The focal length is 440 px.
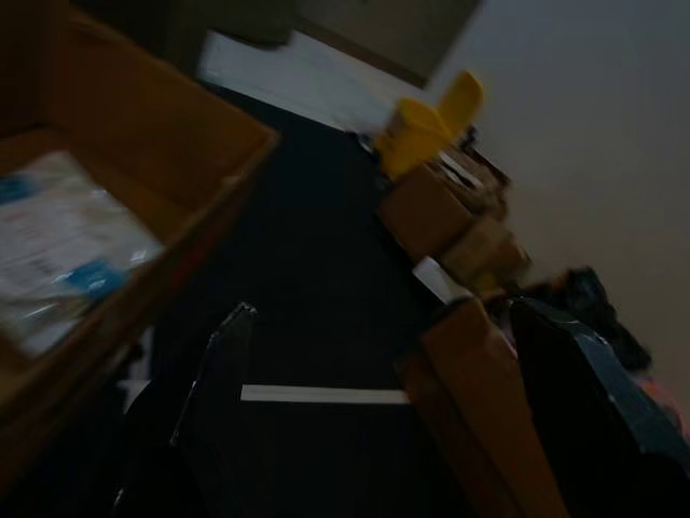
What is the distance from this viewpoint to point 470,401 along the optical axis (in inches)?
34.29

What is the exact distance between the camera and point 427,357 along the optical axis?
3.113 feet

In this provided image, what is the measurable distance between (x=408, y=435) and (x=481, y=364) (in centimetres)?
22.5

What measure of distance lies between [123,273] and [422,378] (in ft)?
2.217

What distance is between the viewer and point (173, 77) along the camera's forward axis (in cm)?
47.3

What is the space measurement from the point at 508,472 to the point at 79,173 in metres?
0.861

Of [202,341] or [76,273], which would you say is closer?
[202,341]

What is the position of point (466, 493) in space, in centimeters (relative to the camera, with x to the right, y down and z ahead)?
(23.4, 49.1, 90.7)

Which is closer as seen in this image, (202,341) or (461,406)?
(202,341)

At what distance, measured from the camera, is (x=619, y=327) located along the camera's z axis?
1.015 metres

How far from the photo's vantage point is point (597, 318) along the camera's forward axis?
3.262 ft

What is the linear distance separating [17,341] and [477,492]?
0.846 metres

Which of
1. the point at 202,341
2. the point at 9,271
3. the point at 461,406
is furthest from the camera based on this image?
the point at 461,406

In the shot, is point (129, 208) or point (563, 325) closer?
point (563, 325)

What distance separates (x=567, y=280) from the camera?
104.8 cm

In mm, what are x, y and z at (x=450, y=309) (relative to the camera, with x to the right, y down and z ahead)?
(210, 112, 950)

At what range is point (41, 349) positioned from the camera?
0.388 m

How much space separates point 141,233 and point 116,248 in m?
0.035

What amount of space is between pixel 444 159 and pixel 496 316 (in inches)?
20.29

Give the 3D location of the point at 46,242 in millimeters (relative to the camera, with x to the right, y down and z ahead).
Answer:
(-304, -15, 431)

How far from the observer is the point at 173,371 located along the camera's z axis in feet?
0.266

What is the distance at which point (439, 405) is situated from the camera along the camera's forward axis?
0.922m

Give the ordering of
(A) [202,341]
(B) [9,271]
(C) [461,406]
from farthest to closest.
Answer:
(C) [461,406], (B) [9,271], (A) [202,341]
